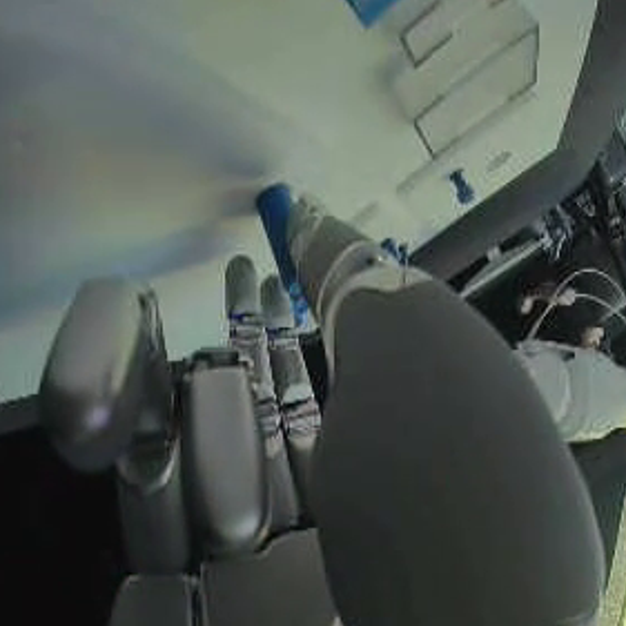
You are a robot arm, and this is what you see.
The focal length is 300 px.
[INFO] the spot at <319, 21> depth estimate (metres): 0.09
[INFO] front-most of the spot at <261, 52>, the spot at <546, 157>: spot at <261, 52>
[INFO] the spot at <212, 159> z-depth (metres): 0.12
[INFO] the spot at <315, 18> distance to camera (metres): 0.08
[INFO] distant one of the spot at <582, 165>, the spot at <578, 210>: spot at <578, 210>
